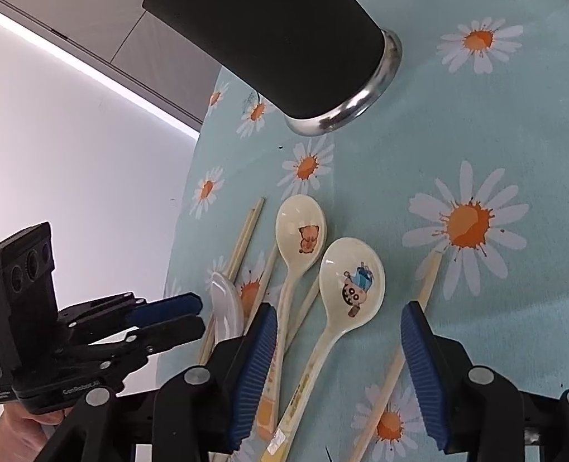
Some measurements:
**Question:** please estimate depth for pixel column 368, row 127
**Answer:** 22.0 centimeters

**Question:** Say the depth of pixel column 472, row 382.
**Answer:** 6.8 centimeters

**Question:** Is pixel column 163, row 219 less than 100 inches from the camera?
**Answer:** Yes

